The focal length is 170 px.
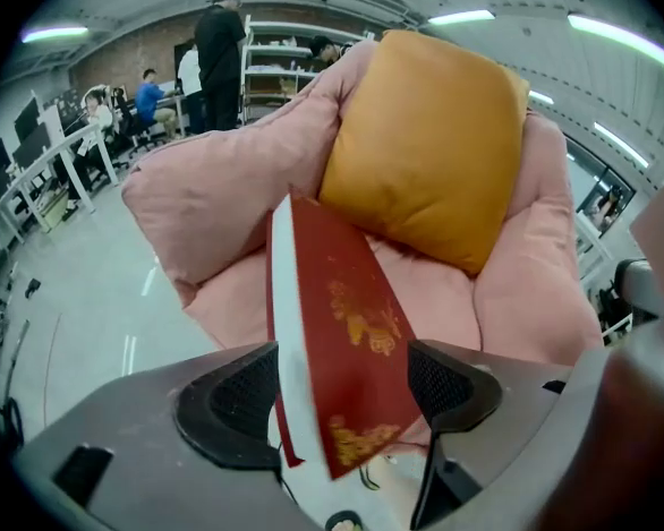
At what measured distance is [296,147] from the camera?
0.23 metres

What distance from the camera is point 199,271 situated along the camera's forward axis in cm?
18.0

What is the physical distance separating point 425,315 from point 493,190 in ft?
0.80

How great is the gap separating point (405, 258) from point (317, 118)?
325mm

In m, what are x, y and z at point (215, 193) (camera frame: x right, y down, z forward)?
(-0.128, -0.078, 0.160)

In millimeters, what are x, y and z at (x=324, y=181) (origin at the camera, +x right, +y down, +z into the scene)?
(-15, -154, 295)

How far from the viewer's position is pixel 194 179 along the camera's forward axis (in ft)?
0.46

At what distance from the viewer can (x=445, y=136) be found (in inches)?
7.93

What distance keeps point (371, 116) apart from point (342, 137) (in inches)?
2.51

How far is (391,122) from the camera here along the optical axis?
8.81 inches

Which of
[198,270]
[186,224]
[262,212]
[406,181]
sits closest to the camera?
[186,224]

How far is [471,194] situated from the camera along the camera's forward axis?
21.6cm

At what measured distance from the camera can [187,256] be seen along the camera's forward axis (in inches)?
6.40

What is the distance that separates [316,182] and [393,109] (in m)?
0.19

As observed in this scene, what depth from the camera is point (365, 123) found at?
24.1 cm

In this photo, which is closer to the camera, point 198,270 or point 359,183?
point 198,270

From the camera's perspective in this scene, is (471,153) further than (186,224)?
Yes

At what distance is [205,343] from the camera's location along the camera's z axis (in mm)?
180

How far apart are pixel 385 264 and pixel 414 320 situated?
0.12 m

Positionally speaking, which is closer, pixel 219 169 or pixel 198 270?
pixel 219 169

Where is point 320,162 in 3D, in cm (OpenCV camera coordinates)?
(-2.3, -18.3, 27.5)

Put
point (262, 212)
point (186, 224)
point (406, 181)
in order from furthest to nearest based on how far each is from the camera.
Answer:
point (406, 181), point (262, 212), point (186, 224)

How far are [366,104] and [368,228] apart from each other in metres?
0.23
